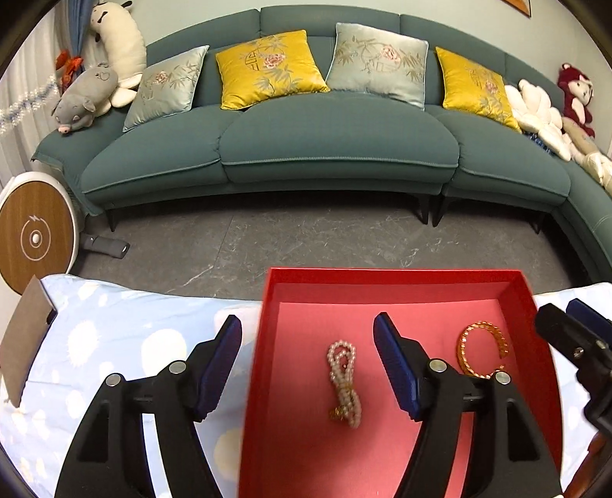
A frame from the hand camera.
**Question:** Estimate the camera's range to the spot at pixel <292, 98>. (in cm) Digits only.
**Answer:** 74.4

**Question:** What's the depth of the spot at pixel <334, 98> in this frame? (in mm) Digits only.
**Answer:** 720

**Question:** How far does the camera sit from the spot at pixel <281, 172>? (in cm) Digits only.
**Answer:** 63.3

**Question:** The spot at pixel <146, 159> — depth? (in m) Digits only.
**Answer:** 0.614

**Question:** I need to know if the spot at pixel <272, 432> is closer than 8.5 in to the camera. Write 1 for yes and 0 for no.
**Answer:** 1

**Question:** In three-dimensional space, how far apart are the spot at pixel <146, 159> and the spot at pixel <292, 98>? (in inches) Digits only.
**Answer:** 21.5

